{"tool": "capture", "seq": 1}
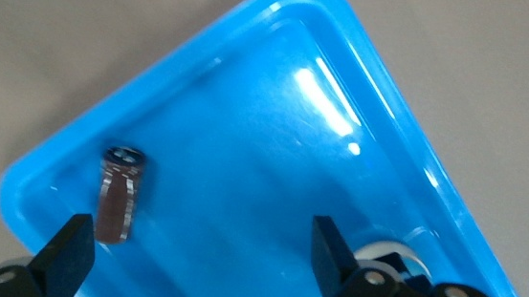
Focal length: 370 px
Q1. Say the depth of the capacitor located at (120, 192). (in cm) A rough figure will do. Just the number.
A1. 24

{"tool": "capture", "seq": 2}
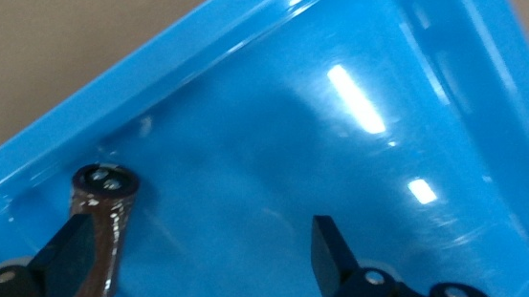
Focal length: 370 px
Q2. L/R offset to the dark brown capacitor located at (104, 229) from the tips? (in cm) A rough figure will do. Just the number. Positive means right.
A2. -4

